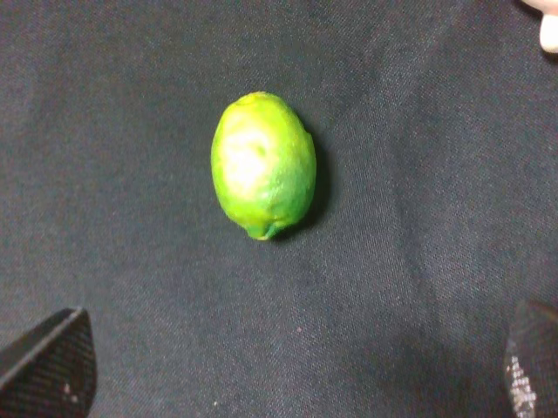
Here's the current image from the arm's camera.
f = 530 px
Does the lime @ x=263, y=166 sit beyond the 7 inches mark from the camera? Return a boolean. true
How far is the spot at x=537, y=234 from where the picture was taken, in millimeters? Its depth is about 337 millimeters.
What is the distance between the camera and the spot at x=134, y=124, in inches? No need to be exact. About 14 inches.
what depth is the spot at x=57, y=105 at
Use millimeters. Around 366 millimeters.
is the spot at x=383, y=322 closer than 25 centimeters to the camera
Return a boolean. false
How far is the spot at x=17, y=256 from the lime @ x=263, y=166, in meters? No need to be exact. I get 0.19 meters.
